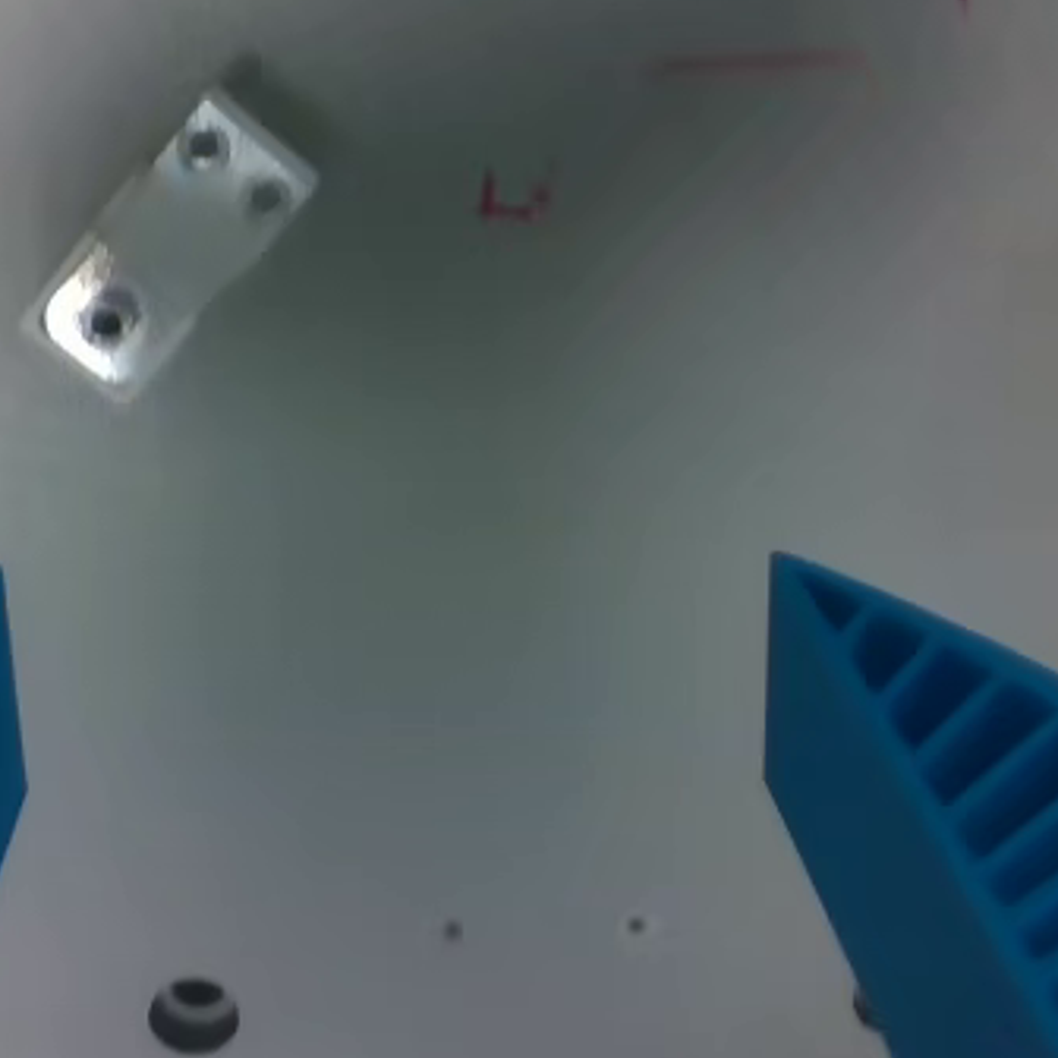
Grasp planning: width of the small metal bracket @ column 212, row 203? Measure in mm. 22 mm.
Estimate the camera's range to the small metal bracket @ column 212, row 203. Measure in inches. 11.4 in.
